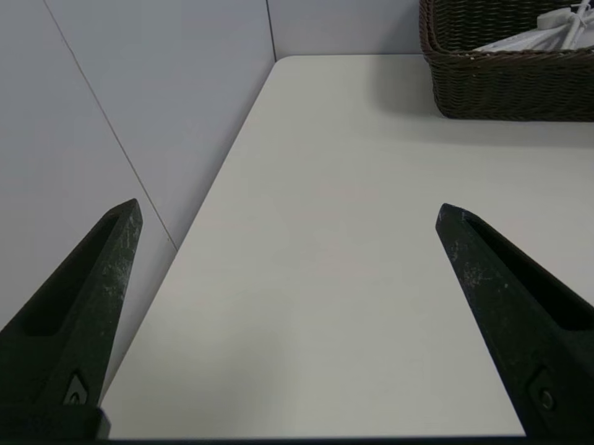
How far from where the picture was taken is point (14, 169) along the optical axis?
236 mm

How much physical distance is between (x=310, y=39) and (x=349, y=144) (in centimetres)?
25.2

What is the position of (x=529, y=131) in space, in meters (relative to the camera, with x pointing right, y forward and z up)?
(0.265, 0.480, 0.104)

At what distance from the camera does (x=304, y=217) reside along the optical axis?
42.9 centimetres

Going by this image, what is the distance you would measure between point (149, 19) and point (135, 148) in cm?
11.7

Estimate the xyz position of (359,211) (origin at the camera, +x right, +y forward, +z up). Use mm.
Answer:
(65, 426, 12)

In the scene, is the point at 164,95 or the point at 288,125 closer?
the point at 164,95

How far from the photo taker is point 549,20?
0.487 metres

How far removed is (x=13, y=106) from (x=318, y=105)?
40.2 cm

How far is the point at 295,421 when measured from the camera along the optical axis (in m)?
0.295

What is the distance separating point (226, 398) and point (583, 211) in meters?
0.365

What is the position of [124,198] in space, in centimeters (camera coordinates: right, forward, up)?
(-15.4, 34.4, 2.1)

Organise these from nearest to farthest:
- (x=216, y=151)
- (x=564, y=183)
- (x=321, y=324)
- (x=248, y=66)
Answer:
(x=321, y=324), (x=564, y=183), (x=216, y=151), (x=248, y=66)

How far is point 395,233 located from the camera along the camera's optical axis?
40.2cm

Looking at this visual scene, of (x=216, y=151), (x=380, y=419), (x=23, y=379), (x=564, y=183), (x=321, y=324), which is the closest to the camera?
(x=23, y=379)

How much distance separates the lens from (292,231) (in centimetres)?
41.7

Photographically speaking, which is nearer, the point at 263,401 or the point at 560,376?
the point at 560,376

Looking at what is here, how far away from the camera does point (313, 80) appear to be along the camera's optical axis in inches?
24.07

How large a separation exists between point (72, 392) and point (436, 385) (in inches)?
11.35

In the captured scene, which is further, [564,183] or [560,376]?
[564,183]

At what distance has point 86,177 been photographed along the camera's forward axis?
29.6 cm

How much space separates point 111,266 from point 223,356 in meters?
0.262

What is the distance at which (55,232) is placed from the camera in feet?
0.895
